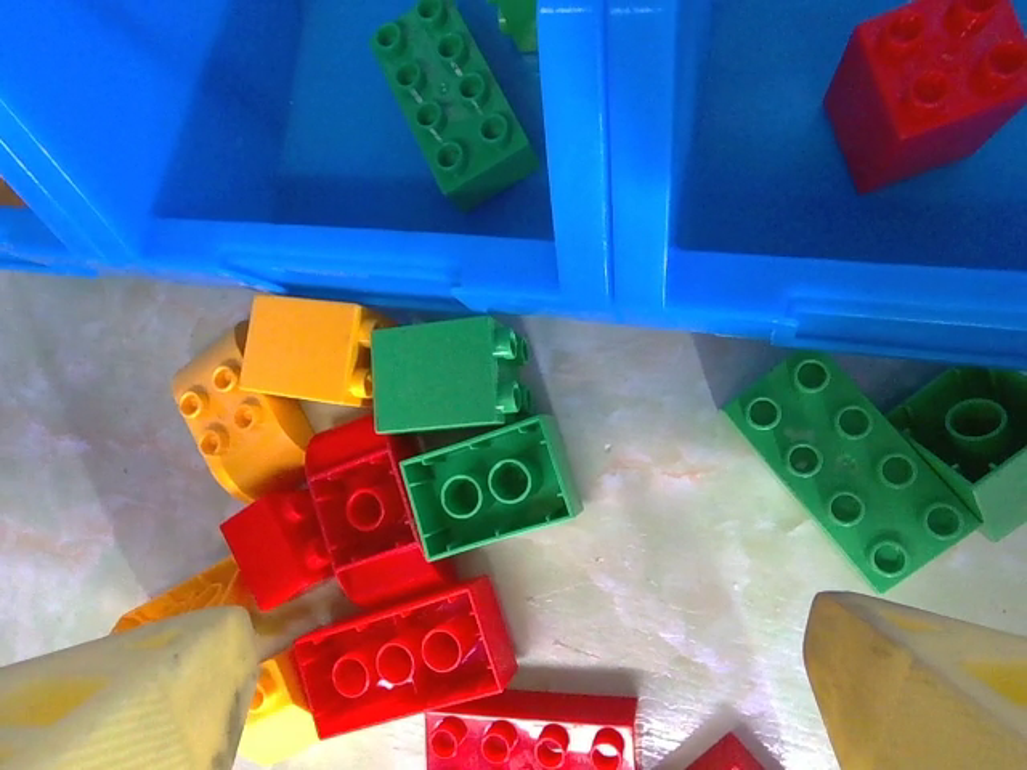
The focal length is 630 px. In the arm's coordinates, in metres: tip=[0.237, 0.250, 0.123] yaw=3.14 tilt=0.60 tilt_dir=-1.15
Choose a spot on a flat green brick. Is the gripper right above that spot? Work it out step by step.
Flat green brick: pixel (843, 466)
Where the gripper would land: (622, 535)
Error right in the picture ≈ 0.062 m
Error up in the picture ≈ 0.021 m
Picture right, in the arm's axes = (cos(yaw), sin(yaw)) = (cos(3.14), sin(3.14)) = (-1.000, 0.002)
Picture up, in the arm's axes = (-sin(yaw), cos(yaw)) = (-0.002, -1.000)
Move = error right · picture right + error up · picture up = 0.062 · (-1.000, 0.002) + 0.021 · (-0.002, -1.000) = (-0.062, -0.021) m
Goal = tip + move = (0.237, 0.250) + (-0.062, -0.021) = (0.175, 0.229) m
Length of the move = √((-0.062)² + (-0.021)²) = 0.065 m
Lined up (within 0.02 m)? 0.065 ≥ 0.02, so no
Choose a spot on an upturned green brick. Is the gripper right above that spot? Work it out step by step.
Upturned green brick: pixel (490, 486)
Where the gripper would land: (622, 535)
Error right in the picture ≈ -0.036 m
Error up in the picture ≈ 0.017 m
Picture right, in the arm's axes = (cos(yaw), sin(yaw)) = (cos(3.14), sin(3.14)) = (-1.000, 0.002)
Picture up, in the arm's axes = (-sin(yaw), cos(yaw)) = (-0.002, -1.000)
Move = error right · picture right + error up · picture up = -0.036 · (-1.000, 0.002) + 0.017 · (-0.002, -1.000) = (0.036, -0.017) m
Goal = tip + move = (0.237, 0.250) + (0.036, -0.017) = (0.273, 0.233) m
Length of the move = √(0.036² + (-0.017)²) = 0.040 m
Lined up (within 0.02 m)? 0.040 ≥ 0.02, so no
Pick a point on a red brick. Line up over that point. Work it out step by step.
Red brick: pixel (929, 82)
Where the gripper would land: (622, 535)
Error right in the picture ≈ 0.083 m
Error up in the picture ≈ 0.112 m
Picture right, in the arm's axes = (cos(yaw), sin(yaw)) = (cos(3.14), sin(3.14)) = (-1.000, 0.002)
Picture up, in the arm's axes = (-sin(yaw), cos(yaw)) = (-0.002, -1.000)
Move = error right · picture right + error up · picture up = 0.083 · (-1.000, 0.002) + 0.112 · (-0.002, -1.000) = (-0.083, -0.112) m
Goal = tip + move = (0.237, 0.250) + (-0.083, -0.112) = (0.154, 0.138) m
Length of the move = √((-0.083)² + (-0.112)²) = 0.139 m
Lined up before moving (within 0.02 m)? 0.139 ≥ 0.02, so no
